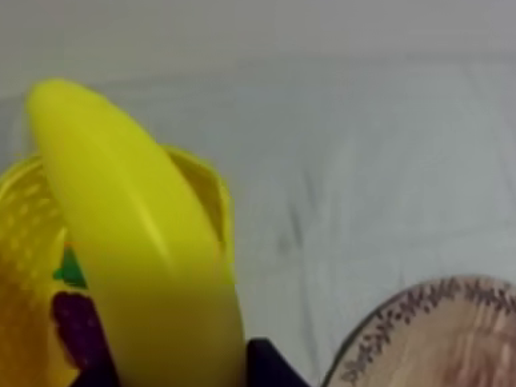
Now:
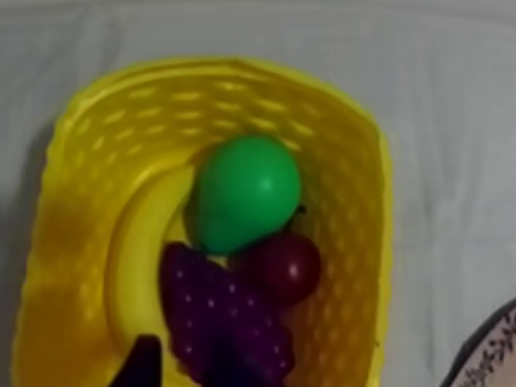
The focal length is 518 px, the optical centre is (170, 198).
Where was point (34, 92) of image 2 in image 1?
out of view
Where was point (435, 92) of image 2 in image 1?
[300, 138]
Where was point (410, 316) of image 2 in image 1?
[289, 323]
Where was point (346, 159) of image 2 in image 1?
[199, 203]
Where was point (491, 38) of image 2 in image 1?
[354, 82]
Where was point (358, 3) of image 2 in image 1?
[230, 74]
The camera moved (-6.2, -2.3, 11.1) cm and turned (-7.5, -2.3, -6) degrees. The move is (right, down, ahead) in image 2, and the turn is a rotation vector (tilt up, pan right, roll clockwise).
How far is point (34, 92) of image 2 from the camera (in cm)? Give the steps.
In image 1: out of view, so can't triangulate
Estimated depth: about 41.0 cm
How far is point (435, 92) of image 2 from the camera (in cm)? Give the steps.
In image 1: (300, 138)
Lens distortion: too large to triangulate
Estimated depth: about 39.5 cm
